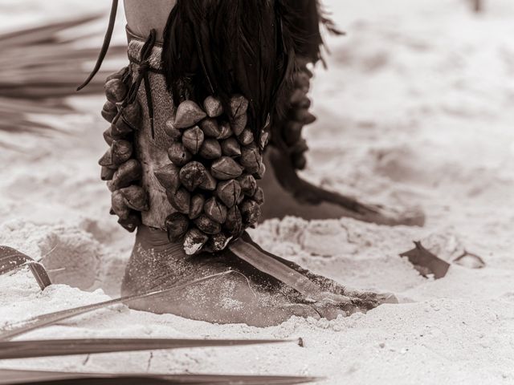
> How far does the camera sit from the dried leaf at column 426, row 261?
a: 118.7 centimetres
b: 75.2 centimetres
a
